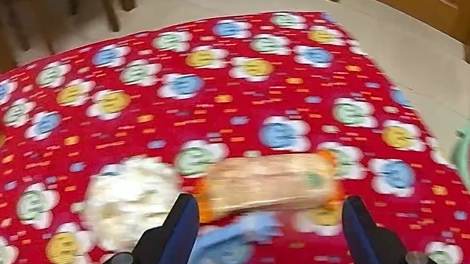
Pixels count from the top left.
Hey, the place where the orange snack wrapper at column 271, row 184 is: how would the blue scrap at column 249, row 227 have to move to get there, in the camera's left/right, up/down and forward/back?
14 mm right, then 24 mm up, then 18 mm forward
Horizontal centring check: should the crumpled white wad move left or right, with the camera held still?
right
